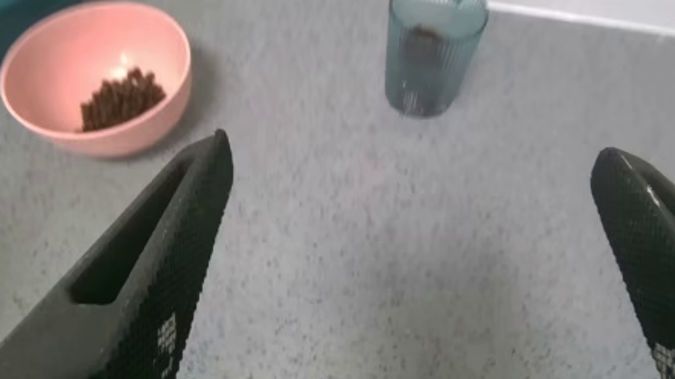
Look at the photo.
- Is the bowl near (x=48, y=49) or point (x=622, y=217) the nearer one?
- Point (x=622, y=217).
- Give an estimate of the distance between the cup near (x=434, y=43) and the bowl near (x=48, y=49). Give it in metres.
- 0.334m.
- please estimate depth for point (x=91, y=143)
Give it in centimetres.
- 39.4cm.
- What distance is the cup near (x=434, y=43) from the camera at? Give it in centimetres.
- 39.2cm.
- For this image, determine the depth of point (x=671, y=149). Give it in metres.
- 0.472m.
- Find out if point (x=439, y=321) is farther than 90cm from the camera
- Nope.
